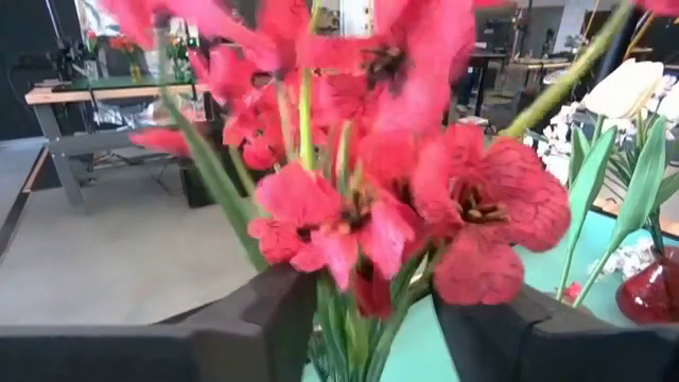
**Please report the left/right offset of the leaf at x=586, y=189 from the gripper. Use centimeters.**
Right: 18.8cm

**How far does the arm still need to advance before the fingertips are even with the leaf at x=586, y=189? Use centimeters.**
16.7cm

